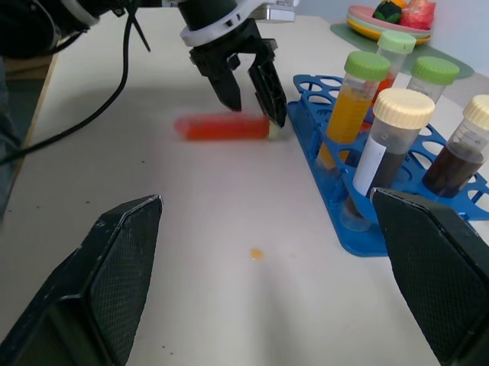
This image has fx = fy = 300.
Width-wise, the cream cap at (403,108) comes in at 32mm.
